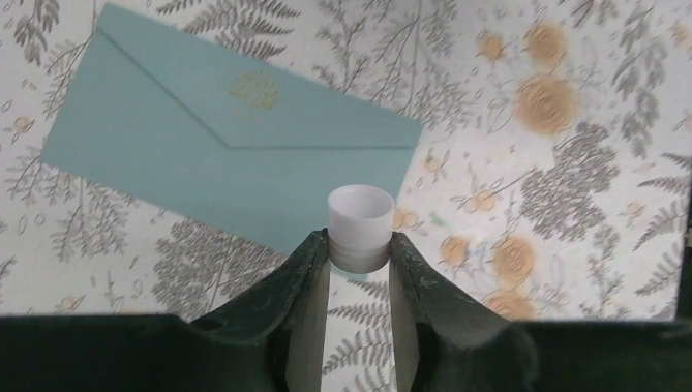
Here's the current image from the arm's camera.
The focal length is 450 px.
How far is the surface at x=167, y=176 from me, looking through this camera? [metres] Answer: approximately 0.286 metres
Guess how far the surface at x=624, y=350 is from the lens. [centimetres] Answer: approximately 3.1 centimetres
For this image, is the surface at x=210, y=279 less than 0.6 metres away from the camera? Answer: yep
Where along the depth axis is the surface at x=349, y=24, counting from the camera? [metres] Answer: approximately 0.293 metres
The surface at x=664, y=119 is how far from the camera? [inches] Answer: approximately 11.5 inches
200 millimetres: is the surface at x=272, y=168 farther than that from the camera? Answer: yep
